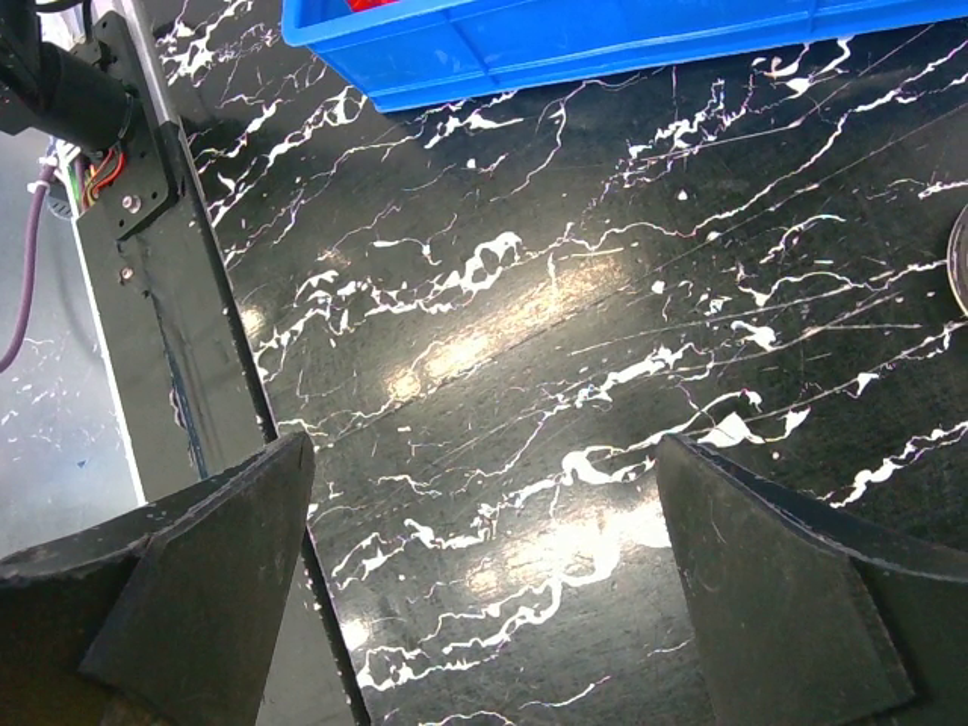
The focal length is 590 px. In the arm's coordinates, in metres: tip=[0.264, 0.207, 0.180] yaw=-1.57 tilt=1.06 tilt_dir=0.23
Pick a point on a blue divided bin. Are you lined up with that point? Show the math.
Blue divided bin: at (412, 53)
Where the gripper would land, going straight down: (611, 450)
Gap right in the picture ~ -0.085 m
Gap up in the picture ~ 0.209 m
Picture right, in the arm's axes = (cos(yaw), sin(yaw)) = (cos(-1.57), sin(-1.57)) = (0.001, -1.000)
Picture up, in the arm's axes = (-sin(yaw), cos(yaw)) = (1.000, 0.001)
Move = gap right * picture right + gap up * picture up = -0.085 * (0.001, -1.000) + 0.209 * (1.000, 0.001) = (0.209, 0.085) m
New position = tip + move = (0.264, 0.207) + (0.209, 0.085) = (0.473, 0.292) m
Length of the move = sqrt(0.209**2 + 0.085**2) = 0.226 m
Lined up (within 0.02 m)? 0.226 >= 0.02, so no
